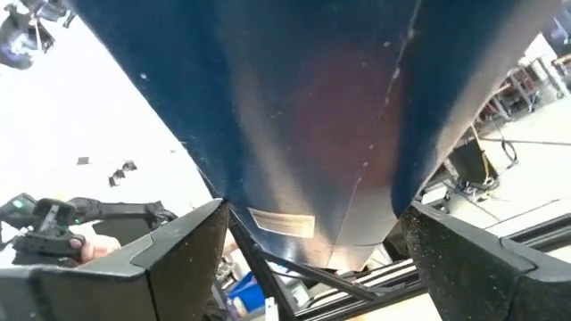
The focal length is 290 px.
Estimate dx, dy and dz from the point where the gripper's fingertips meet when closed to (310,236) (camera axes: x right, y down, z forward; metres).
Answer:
(-0.002, 0.012, 0.011)

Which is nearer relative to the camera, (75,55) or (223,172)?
(223,172)

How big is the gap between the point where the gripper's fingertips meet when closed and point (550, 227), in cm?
76.5

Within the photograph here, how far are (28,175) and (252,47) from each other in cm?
368.4

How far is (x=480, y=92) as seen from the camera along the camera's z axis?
55 millimetres

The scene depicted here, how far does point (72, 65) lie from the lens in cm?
288.7

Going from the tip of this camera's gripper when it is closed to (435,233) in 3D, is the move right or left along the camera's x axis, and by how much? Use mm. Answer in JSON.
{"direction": "right", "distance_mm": 34}

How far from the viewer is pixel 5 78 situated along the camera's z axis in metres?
2.518

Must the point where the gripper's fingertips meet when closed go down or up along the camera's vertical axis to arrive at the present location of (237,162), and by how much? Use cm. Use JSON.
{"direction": "up", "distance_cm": 1.9}

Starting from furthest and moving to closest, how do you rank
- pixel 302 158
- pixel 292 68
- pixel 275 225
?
pixel 275 225, pixel 302 158, pixel 292 68

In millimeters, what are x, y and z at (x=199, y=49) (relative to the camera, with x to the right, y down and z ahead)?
(-16, -20, 50)

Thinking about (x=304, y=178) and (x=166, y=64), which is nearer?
(x=166, y=64)

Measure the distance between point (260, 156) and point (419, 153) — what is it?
39 millimetres

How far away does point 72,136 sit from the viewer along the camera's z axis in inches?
117.69

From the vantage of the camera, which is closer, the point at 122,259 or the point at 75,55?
the point at 122,259

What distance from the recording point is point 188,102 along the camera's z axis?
0.200 ft

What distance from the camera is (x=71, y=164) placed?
118.30 inches

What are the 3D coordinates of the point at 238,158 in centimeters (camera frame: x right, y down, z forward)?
(-1.4, -0.1, 7.7)

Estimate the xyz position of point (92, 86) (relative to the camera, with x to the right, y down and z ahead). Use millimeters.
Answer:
(-2094, -818, 3046)

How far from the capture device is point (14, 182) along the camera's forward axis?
2.674 metres

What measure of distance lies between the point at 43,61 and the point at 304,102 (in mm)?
3640

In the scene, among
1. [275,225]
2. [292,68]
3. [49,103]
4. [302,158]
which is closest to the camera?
[292,68]

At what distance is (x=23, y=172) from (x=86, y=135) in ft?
2.063

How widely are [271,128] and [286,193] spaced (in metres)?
0.031

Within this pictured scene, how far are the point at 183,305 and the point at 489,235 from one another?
8.3cm

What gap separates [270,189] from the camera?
0.090 meters

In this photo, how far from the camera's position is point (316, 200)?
3.64 inches
